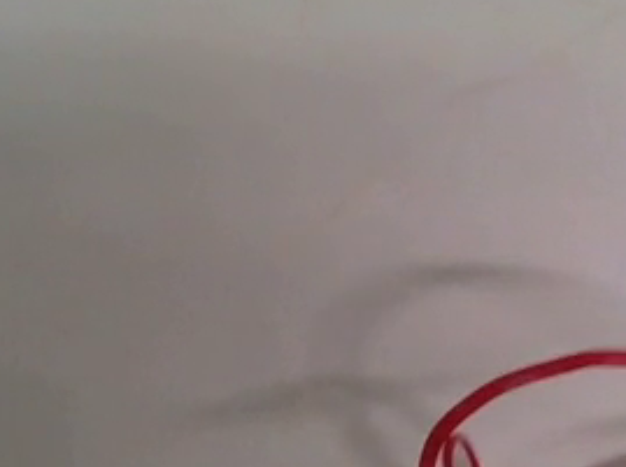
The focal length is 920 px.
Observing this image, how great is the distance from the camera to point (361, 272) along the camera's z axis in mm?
178

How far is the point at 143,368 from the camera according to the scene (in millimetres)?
162

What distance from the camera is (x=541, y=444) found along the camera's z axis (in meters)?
0.182

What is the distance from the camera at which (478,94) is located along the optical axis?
0.637 feet

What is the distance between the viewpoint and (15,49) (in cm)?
16.5

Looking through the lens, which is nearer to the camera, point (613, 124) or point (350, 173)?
point (350, 173)

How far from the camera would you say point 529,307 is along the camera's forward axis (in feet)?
0.616

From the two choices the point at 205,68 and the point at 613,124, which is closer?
the point at 205,68

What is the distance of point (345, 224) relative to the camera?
0.586 ft

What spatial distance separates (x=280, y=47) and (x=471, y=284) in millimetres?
61

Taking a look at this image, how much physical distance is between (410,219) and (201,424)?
56mm

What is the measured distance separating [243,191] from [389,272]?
33 millimetres

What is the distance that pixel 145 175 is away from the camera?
0.552 feet

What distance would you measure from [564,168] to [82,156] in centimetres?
10.1

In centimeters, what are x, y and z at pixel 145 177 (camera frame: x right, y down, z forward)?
(-3.0, -1.0, 16.8)

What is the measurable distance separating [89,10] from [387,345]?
8.3 centimetres

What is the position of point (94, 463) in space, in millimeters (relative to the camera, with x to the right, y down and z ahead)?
(-35, 38, 156)

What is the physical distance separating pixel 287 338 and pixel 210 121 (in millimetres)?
43

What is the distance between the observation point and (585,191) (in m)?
0.198

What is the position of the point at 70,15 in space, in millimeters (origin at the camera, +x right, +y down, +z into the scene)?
(-43, -40, 170)
